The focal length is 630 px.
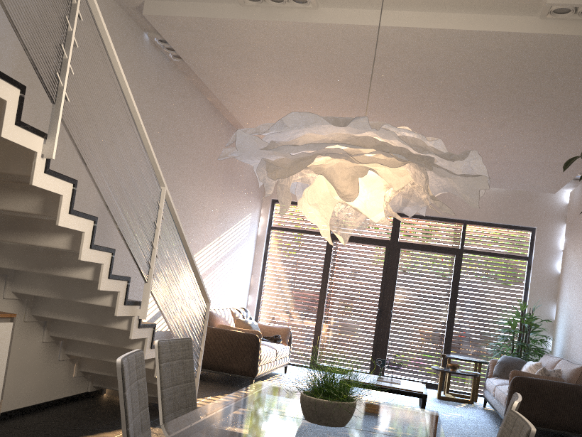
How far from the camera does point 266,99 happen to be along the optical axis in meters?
7.39

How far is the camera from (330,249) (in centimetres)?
1116

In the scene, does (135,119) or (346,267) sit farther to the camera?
(346,267)

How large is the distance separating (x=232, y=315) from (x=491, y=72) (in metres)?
4.99

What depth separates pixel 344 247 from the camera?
11197mm

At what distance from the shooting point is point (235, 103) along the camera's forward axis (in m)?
7.69

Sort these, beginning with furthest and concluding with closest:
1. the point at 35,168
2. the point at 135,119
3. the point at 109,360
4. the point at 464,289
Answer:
the point at 464,289 > the point at 109,360 > the point at 135,119 > the point at 35,168

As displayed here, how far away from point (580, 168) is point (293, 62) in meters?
4.51

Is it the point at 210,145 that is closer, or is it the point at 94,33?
the point at 94,33

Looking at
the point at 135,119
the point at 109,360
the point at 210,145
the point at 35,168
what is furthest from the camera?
the point at 210,145

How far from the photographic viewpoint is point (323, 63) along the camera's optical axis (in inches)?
238

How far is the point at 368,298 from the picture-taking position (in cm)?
1098

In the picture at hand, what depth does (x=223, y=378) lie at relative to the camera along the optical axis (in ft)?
27.2

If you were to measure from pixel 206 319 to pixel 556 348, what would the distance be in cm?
639

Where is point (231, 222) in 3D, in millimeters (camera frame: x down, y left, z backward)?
(57, 922, -9659)

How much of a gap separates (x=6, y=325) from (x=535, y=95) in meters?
5.02

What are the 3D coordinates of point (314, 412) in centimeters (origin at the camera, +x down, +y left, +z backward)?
(78, -9, -250)

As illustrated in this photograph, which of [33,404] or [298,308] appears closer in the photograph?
[33,404]

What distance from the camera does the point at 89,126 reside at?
3.59 m

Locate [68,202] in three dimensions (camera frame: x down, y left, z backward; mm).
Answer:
(-91, 1257, -3542)

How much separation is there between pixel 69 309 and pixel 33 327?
15.7 inches

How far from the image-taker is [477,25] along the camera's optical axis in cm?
494

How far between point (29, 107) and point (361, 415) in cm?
326
